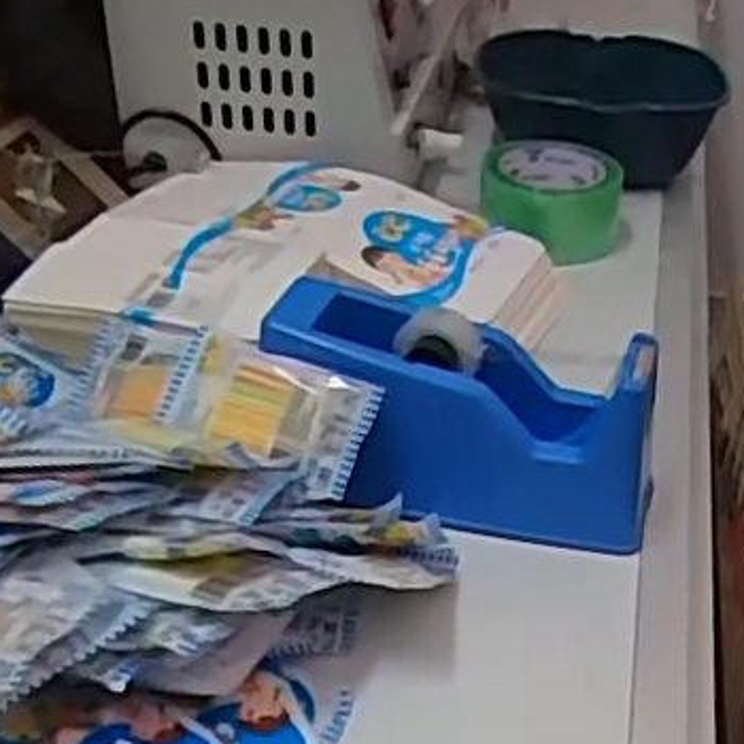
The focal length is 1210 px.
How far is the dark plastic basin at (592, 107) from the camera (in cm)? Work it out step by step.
Edges: (479, 75), (729, 93)
Actual size: about 20.9 cm
Apparent size = sqrt((729 - 479)^2 + (93 - 75)^2) = 251 px
Depth = focal length * actual size / apparent size = 1210 * 20.9 / 251 = 100.8 cm
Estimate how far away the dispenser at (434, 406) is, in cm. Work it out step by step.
Edges: (259, 346), (653, 414)
Actual size: about 20.1 cm
Apparent size = sqrt((653 - 259)^2 + (414 - 346)^2) = 400 px
Depth = focal length * actual size / apparent size = 1210 * 20.1 / 400 = 60.8 cm
